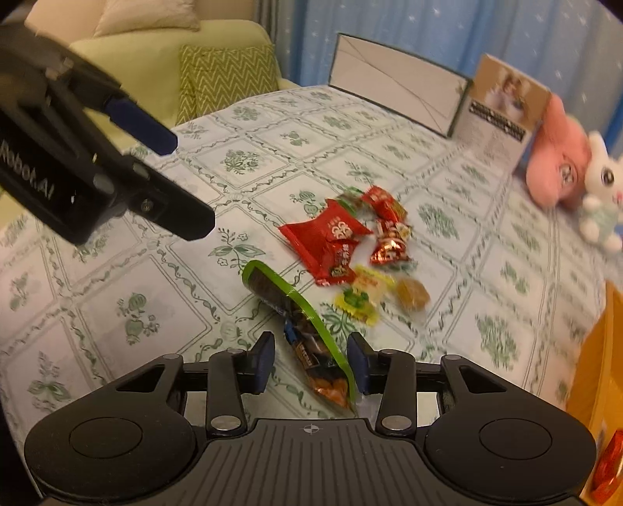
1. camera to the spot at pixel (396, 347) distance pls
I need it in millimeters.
183 millimeters
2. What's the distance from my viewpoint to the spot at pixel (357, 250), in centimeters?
23.5 centimeters
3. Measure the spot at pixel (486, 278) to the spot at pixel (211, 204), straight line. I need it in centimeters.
26.1 centimeters
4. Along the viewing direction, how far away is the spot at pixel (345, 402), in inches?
5.0 inches
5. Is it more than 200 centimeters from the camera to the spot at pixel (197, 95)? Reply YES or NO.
NO
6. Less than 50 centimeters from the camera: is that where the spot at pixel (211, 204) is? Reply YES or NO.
YES
